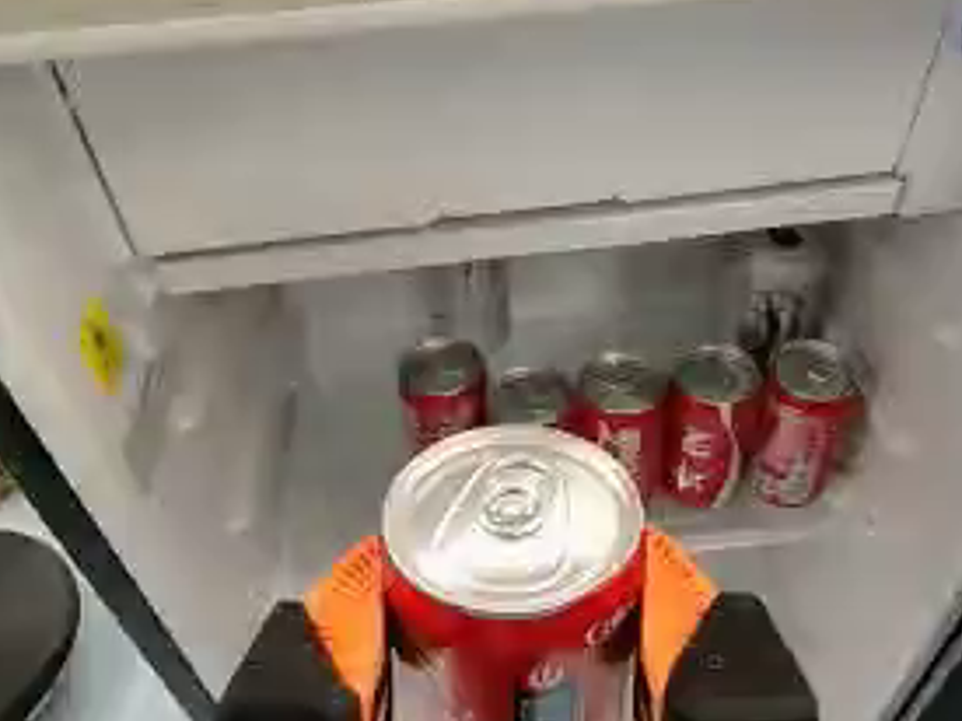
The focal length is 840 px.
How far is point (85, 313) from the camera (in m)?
0.320
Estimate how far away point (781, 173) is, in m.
0.357
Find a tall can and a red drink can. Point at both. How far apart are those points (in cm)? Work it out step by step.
Tall can: pixel (624, 393), depth ≈ 50.2 cm
Red drink can: pixel (718, 379), depth ≈ 50.3 cm
Difference in the image plane ≈ 5.8 cm
Depth difference = 50.3 − 50.2 = 0.1 cm
Distance = √(difference in the image plane² + depth difference²) = √(5.8² + 0.1²) = 5.8 cm
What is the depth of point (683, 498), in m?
0.554
